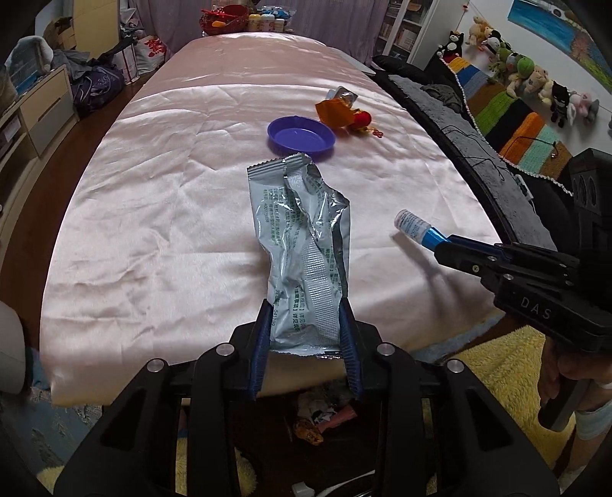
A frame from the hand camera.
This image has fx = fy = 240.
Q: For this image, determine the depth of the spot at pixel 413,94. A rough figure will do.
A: 108 centimeters
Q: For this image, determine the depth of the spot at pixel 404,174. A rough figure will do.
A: 26 centimeters
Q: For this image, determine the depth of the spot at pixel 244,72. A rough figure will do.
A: 36 centimeters
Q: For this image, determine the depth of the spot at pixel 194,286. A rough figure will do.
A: 15 centimeters
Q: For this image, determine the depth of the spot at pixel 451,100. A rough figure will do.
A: 109 centimeters
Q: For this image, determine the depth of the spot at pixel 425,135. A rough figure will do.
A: 34 centimeters
